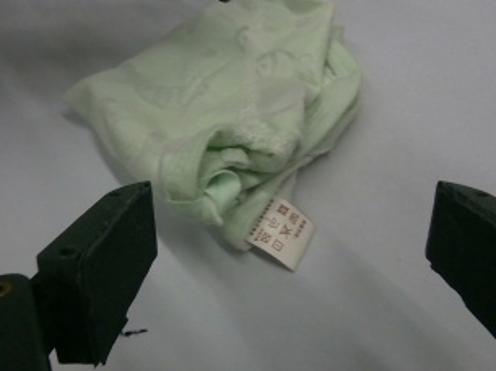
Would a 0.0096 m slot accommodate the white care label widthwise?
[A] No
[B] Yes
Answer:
[A]
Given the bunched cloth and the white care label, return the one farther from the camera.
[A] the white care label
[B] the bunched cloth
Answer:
[B]
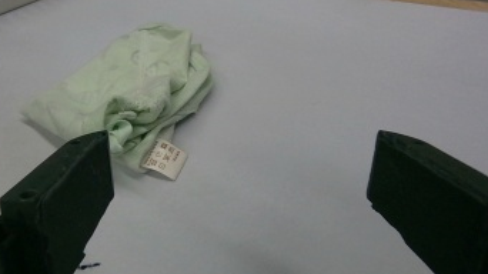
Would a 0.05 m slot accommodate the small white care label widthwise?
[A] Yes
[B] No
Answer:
[A]
